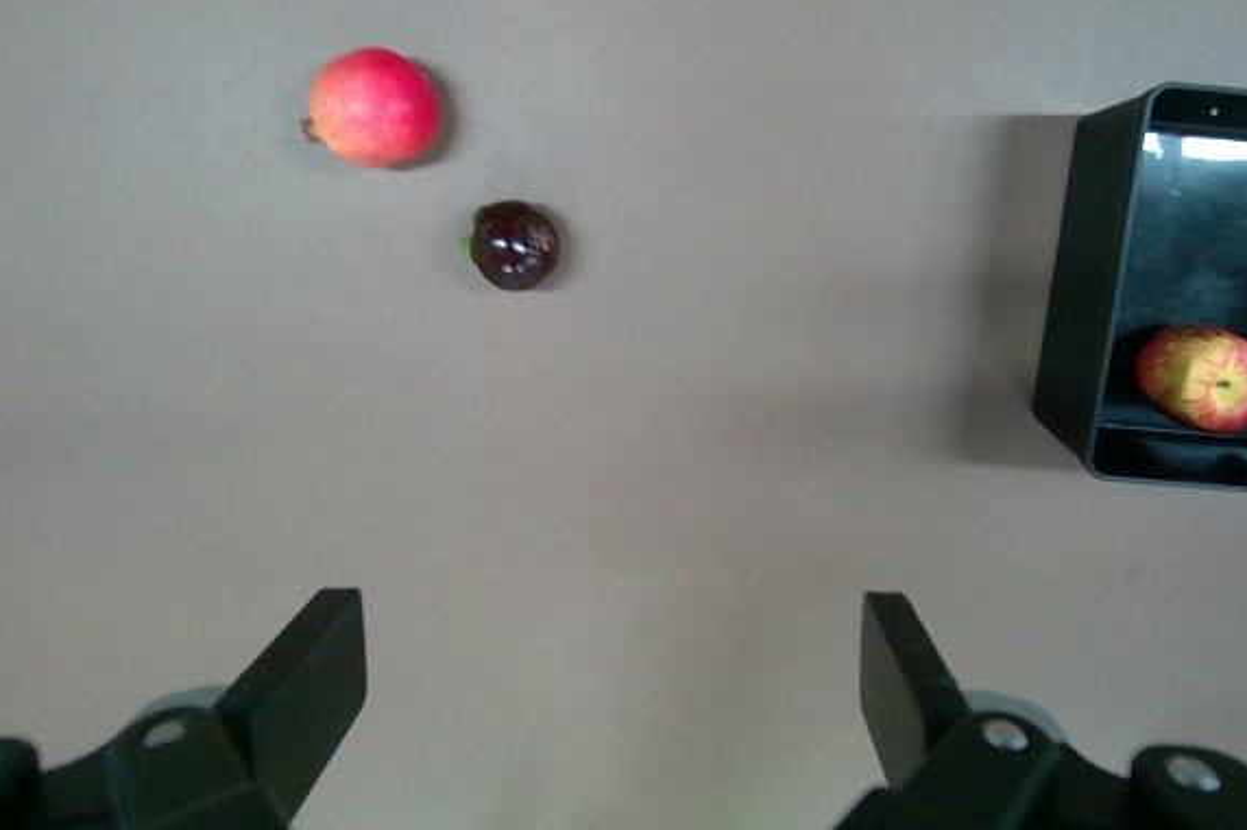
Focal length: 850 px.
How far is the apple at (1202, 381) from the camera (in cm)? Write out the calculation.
Real span ≈ 6.8 cm
Opposite edges: (1188, 426), (1220, 329)
Span in the image = √((1220 - 1188)² + (426 - 329)²) = 102 px
Depth = focal length × real span / span in the image = 850 × 6.8 / 102 = 56.7 cm
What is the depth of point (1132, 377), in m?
0.614
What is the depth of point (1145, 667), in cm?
64.8
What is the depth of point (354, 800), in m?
0.662
